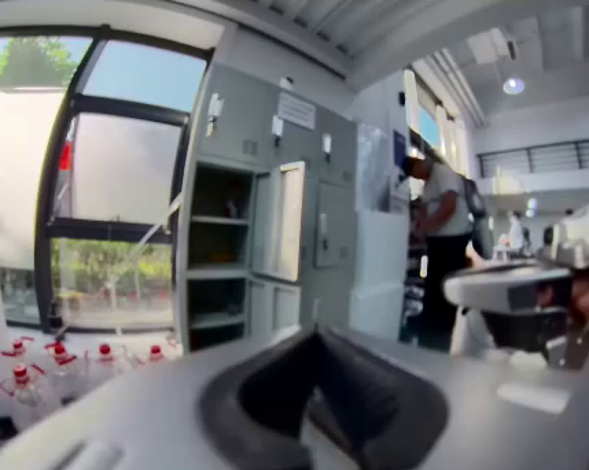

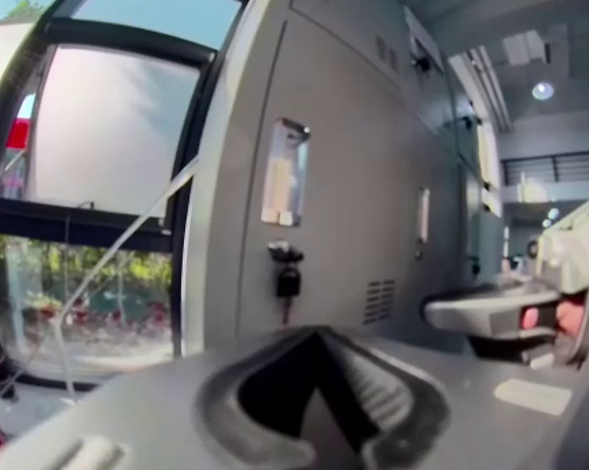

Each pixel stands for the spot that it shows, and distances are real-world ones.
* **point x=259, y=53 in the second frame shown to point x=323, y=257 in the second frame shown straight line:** 23 cm
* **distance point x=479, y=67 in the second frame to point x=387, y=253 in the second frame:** 570 cm
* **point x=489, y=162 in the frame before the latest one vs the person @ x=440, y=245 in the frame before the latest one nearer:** the person @ x=440, y=245 in the frame before the latest one
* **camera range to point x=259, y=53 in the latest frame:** 17 cm
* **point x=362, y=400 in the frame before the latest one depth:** 7 cm
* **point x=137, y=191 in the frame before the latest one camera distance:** 121 cm
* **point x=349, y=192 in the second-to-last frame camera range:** 116 cm
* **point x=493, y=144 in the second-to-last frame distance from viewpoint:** 407 cm
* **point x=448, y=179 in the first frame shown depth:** 140 cm
